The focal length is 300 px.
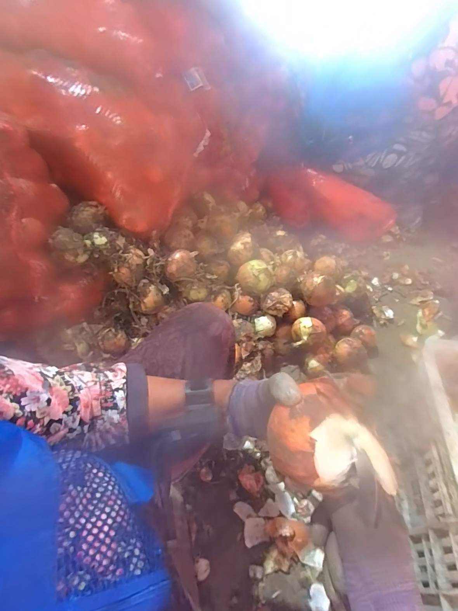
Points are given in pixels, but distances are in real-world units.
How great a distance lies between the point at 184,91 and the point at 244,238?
38.7cm

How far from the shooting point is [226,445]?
0.369m

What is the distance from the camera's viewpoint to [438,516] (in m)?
0.394

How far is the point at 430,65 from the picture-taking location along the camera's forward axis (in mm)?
1004

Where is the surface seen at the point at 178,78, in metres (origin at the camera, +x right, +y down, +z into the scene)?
(-0.121, -0.545, 0.730)

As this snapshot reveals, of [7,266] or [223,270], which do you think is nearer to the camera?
[7,266]

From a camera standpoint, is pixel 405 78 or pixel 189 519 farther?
pixel 405 78

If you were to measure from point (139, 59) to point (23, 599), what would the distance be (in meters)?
0.869

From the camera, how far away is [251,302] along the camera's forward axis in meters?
0.871

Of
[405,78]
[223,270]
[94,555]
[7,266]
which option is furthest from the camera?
[405,78]

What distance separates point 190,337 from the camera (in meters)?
0.456

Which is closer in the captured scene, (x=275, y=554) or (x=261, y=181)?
(x=275, y=554)

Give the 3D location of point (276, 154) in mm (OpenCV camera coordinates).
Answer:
(199, -636, 1280)

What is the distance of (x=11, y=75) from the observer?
689 mm

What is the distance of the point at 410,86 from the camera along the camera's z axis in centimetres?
106.6

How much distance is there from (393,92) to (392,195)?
1.269 feet

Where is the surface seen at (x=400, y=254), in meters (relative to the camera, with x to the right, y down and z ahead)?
(0.697, -0.207, 1.235)

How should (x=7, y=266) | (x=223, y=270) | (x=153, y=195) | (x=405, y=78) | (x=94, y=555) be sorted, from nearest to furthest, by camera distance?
1. (x=94, y=555)
2. (x=7, y=266)
3. (x=153, y=195)
4. (x=223, y=270)
5. (x=405, y=78)

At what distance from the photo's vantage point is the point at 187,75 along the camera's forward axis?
0.734 metres

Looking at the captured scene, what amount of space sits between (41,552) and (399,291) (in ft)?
3.823

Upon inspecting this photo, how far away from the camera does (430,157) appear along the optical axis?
1.239 meters

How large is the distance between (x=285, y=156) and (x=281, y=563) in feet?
4.386

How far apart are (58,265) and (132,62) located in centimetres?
47.6
